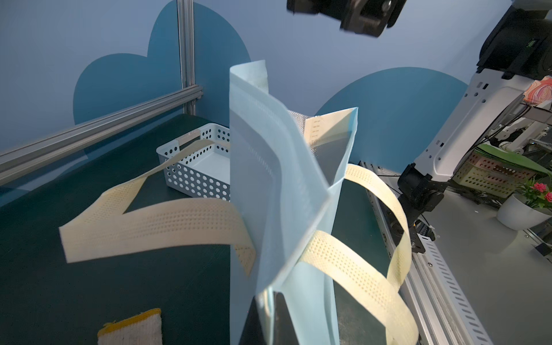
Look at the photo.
(1) Which sits further from the lens, the spot at pixel (427, 199) or the spot at pixel (415, 133)? Tell me briefly.
Solution: The farther one is the spot at pixel (415, 133).
(2) Which sits further from the lens, the spot at pixel (44, 125) or the spot at pixel (208, 53)? Tell me briefly.
Solution: The farther one is the spot at pixel (208, 53).
(3) Which sits further from the lens, the spot at pixel (77, 95) or the spot at pixel (356, 73)? Tell me briefly.
Solution: The farther one is the spot at pixel (356, 73).
(4) What distance is the spot at pixel (214, 163) from the camera at? Tell me briefly.
Solution: Maybe 51.4 centimetres.
(5) How far off is the spot at pixel (208, 53) from the spot at pixel (77, 95)? Tell me briefly.
Solution: Approximately 40.1 centimetres.
(6) If I drew a straight line from the spot at pixel (214, 163) to the spot at pixel (356, 73), how long would it be? Tell me briefly.
Solution: Roughly 52.3 centimetres in a straight line.
